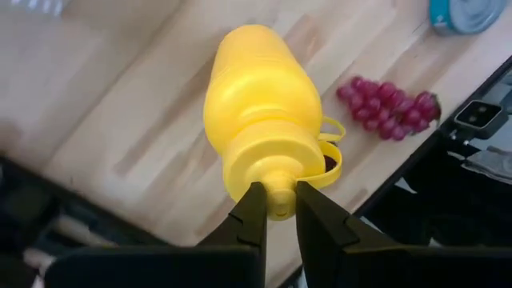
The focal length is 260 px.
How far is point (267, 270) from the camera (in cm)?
41.3
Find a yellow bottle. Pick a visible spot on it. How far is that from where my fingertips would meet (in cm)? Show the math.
Where the fingertips would meet: at (282, 191), depth: about 11.0 cm
Yellow bottle: at (260, 112), depth: about 12.9 cm
Ahead = object depth - fingertip depth = 12.9 - 11.0 = 1.9 cm
Right of the fingertips: about -0.9 cm
Down from the fingertips: about -3.6 cm
Straight-line distance = sqrt(ahead^2 + right^2 + down^2) = sqrt(1.9^2 + (-0.9)^2 + (-3.6)^2) = 4.2 cm
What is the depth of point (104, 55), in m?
0.257
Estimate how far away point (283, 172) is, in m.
0.107
